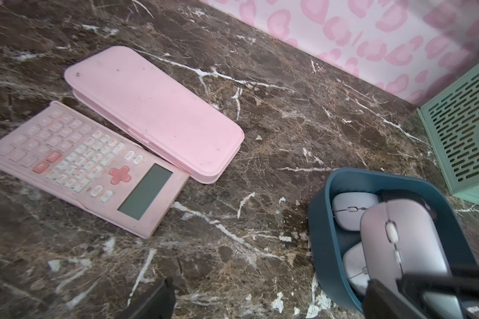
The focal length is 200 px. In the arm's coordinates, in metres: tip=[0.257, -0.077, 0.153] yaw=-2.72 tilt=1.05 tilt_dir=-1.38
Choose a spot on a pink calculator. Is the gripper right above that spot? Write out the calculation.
Pink calculator: at (82, 166)
Where the gripper would land: (219, 297)
Offset right in the image ~ -0.152 m
Offset up in the image ~ 0.106 m
Image right, in the arm's axes = (cos(yaw), sin(yaw)) = (cos(-2.72), sin(-2.72)) = (-0.912, -0.409)
Image up, in the arm's axes = (-sin(yaw), cos(yaw)) = (0.409, -0.912)
Move = offset right * image right + offset up * image up = -0.152 * (-0.912, -0.409) + 0.106 * (0.409, -0.912) = (0.182, -0.035) m
New position = tip + move = (0.257, -0.077) + (0.182, -0.035) = (0.439, -0.112) m
Length of the move = sqrt(0.182**2 + (-0.035)**2) = 0.185 m
Lined up (within 0.02 m)? 0.185 >= 0.02, so no
